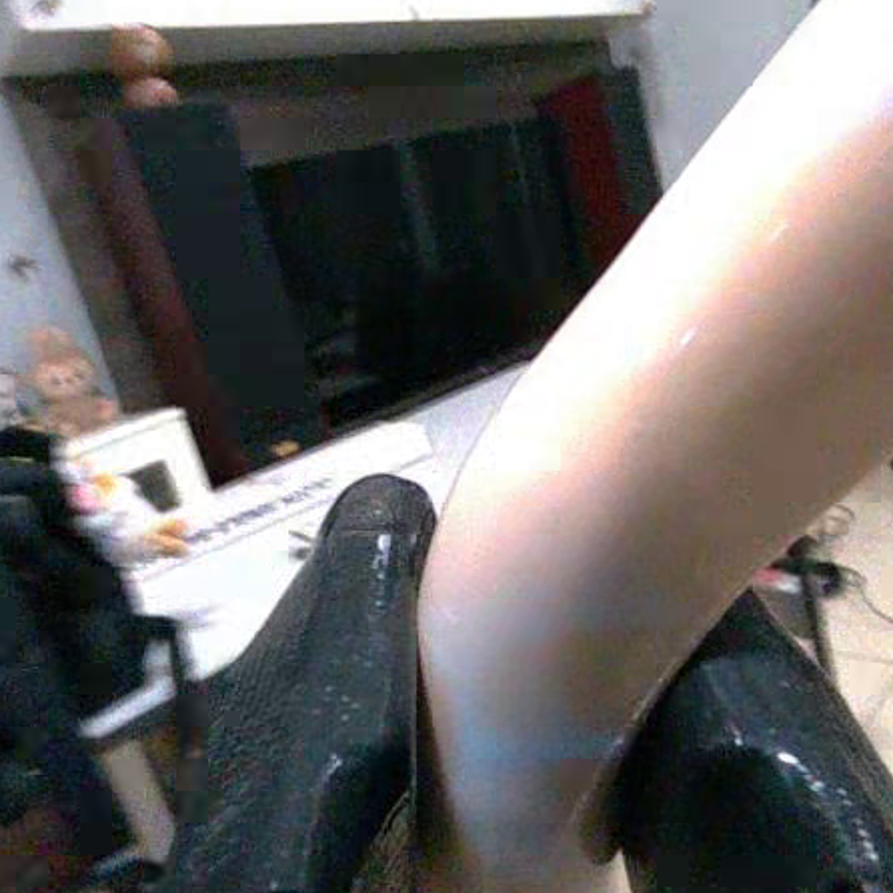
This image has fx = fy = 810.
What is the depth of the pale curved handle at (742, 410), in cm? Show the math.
True size ≈ 2.4 cm
Edge pixels: (591, 297), (849, 491)
Apparent size = sqrt((849 - 591)^2 + (491 - 297)^2) = 323 px
Depth = focal length * true size / apparent size = 810 * 2.4 / 323 = 6.0 cm
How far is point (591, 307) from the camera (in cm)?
6.4
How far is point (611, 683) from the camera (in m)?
0.061
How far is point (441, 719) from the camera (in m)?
0.065
